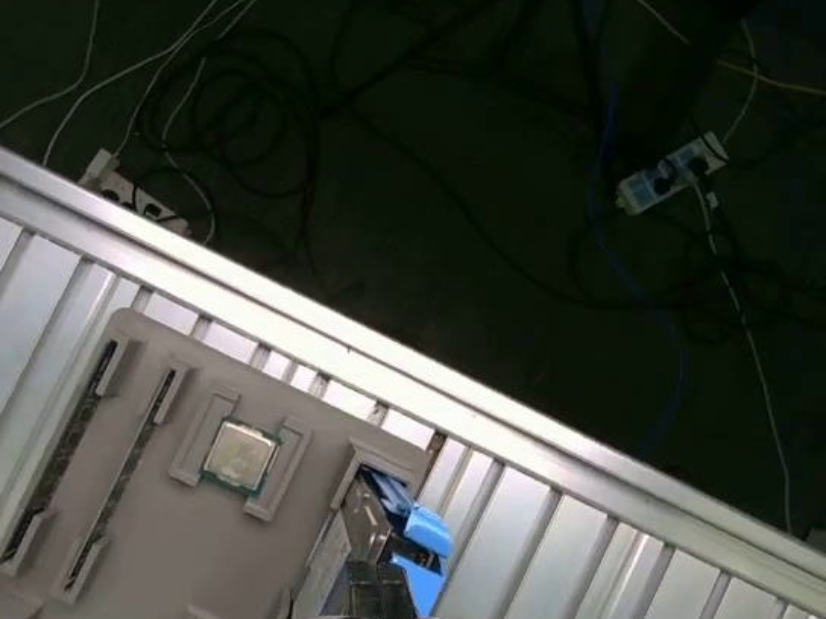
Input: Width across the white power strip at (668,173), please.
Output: about 7.7cm
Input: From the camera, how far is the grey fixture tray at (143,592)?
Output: about 35.2cm
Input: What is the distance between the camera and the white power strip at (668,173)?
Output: about 120.7cm
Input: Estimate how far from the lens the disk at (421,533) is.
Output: about 20.0cm
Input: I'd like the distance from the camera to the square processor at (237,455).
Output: about 34.2cm
